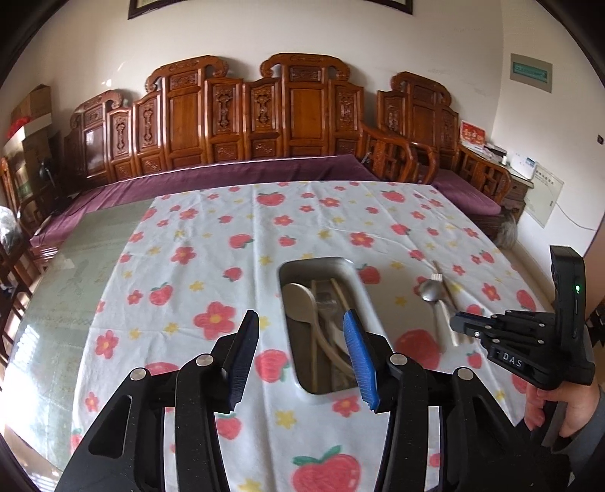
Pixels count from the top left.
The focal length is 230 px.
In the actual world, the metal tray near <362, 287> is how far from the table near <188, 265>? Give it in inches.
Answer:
Around 12.9 inches.
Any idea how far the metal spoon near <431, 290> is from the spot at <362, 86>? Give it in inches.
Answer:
Around 51.4 inches.
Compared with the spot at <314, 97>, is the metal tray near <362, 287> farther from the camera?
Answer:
No.
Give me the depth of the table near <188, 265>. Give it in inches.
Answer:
Around 16.7 inches.
